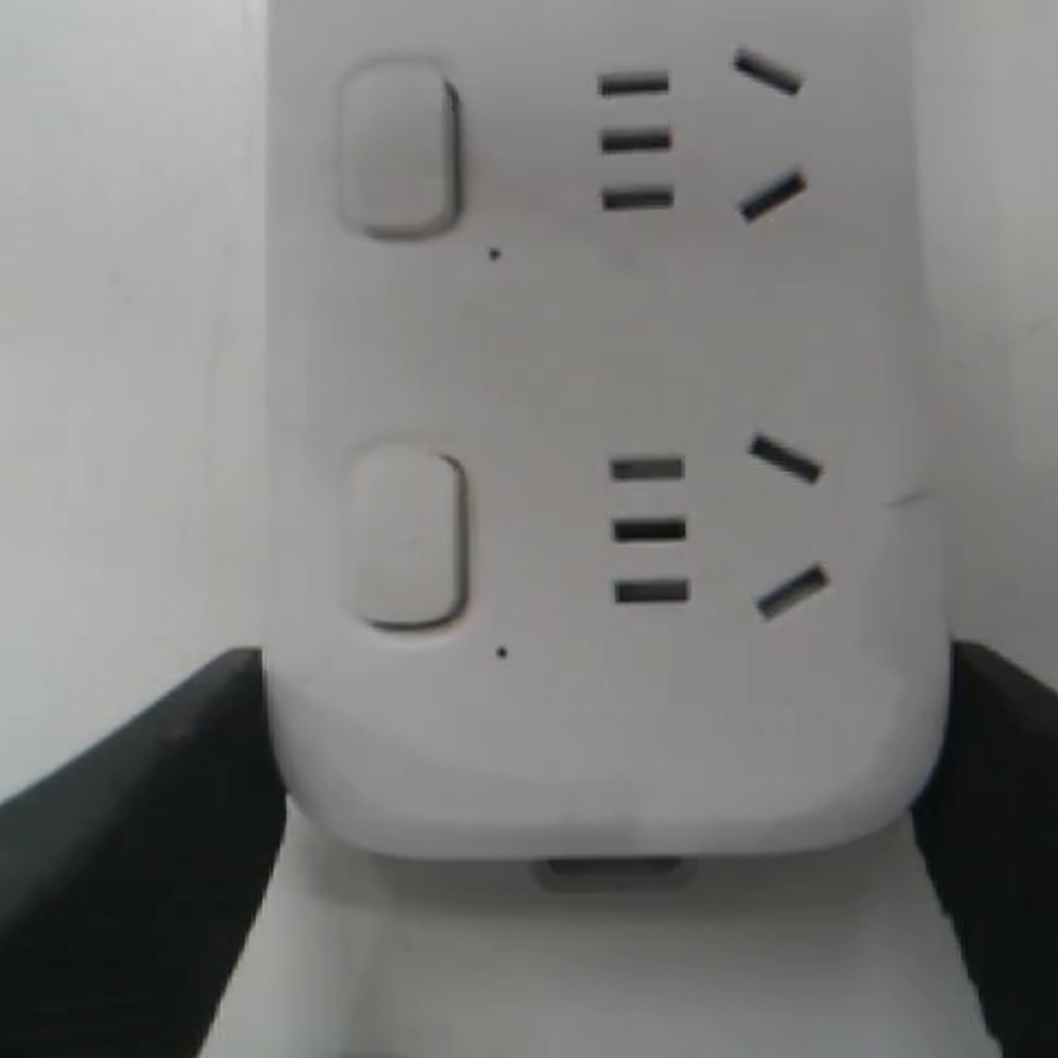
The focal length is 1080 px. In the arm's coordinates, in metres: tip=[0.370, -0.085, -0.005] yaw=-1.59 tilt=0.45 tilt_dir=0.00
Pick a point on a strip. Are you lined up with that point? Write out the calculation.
Strip: at (598, 397)
Going straight down, the gripper lands at: (608, 769)
Error right in the image ≈ -0.002 m
Error up in the image ≈ 0.039 m
Image right, in the arm's axes = (cos(yaw), sin(yaw)) = (cos(-1.59), sin(-1.59)) = (-0.019, -1.000)
Image up, in the arm's axes = (-sin(yaw), cos(yaw)) = (1.000, -0.019)
Move = error right × image right + error up × image up = -0.002 × (-0.019, -1.000) + 0.039 × (1.000, -0.019) = (0.039, 0.001) m
Goal = tip + move = (0.370, -0.085) + (0.039, 0.001) = (0.409, -0.084) m
Distance to move = √(0.039² + 0.001²) = 0.039 m
Lined up (within 0.02 m)? 0.039 ≥ 0.02, so no
